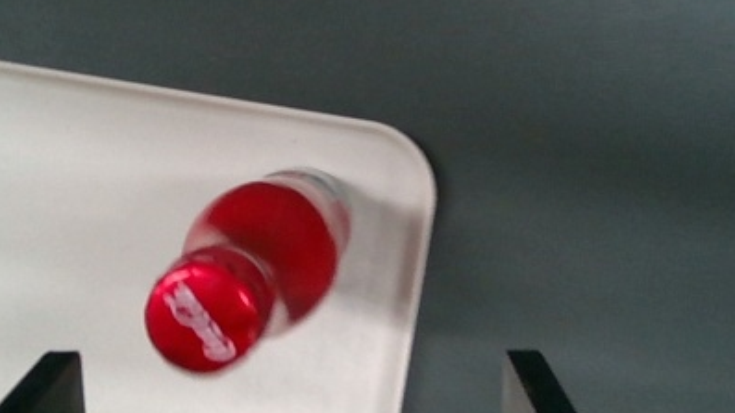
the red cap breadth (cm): 3.6
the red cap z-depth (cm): 19.6
